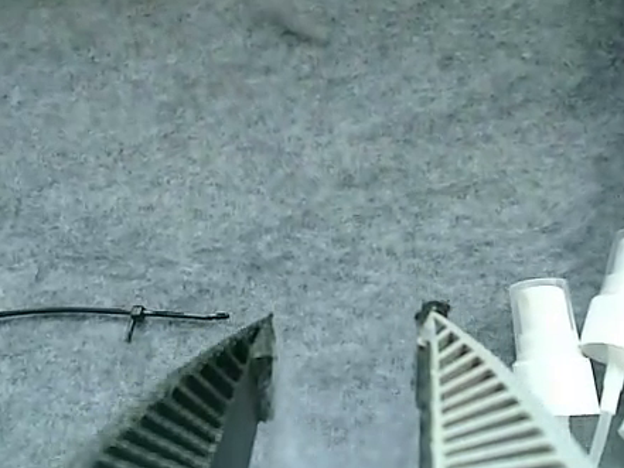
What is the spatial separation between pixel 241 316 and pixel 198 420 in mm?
124

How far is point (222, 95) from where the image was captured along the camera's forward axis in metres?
0.266

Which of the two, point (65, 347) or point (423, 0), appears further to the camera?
point (423, 0)

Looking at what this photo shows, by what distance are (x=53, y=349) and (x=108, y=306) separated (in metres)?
0.025

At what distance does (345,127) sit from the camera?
250 mm

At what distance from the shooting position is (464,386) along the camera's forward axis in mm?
107

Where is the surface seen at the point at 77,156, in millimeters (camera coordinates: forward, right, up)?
(265, -98, 33)

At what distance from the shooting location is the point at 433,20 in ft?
0.869

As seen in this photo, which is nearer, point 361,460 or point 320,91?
point 361,460

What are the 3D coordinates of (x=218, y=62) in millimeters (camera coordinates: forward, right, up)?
(273, -40, 73)

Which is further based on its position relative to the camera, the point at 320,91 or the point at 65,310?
the point at 320,91

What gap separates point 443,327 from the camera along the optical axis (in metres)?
0.124

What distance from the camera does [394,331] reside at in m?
0.216

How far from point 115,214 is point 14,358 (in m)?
0.065

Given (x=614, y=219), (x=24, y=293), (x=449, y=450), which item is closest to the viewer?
(x=449, y=450)

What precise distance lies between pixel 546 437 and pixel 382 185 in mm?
153

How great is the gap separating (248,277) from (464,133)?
9.7cm

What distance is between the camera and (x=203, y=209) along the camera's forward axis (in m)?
0.246

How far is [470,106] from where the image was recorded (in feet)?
0.806

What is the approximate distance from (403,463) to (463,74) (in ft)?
0.481

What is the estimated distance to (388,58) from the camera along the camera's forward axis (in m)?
0.260

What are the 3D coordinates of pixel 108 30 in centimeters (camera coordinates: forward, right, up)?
(29.1, -9.3, 9.3)

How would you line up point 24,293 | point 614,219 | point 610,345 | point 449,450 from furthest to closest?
point 24,293 → point 614,219 → point 610,345 → point 449,450
